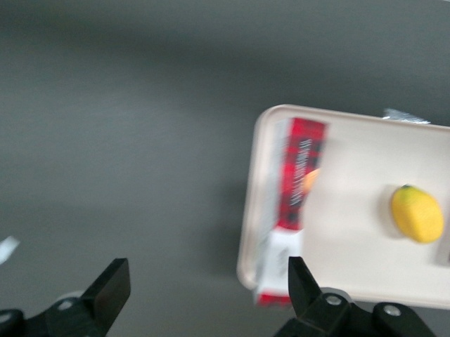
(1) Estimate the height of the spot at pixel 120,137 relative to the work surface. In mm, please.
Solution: about 0 millimeters
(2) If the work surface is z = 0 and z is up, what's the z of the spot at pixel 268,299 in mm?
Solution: about 105 millimeters
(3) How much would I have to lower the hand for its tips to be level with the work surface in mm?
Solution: about 228 millimeters
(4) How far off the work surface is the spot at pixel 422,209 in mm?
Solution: about 35 millimeters
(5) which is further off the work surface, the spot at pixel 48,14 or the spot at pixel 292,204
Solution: the spot at pixel 292,204
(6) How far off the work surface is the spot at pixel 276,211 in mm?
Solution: about 100 millimeters
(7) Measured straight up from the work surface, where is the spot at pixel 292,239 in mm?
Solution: about 105 millimeters
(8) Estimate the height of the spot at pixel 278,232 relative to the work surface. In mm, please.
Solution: about 104 millimeters
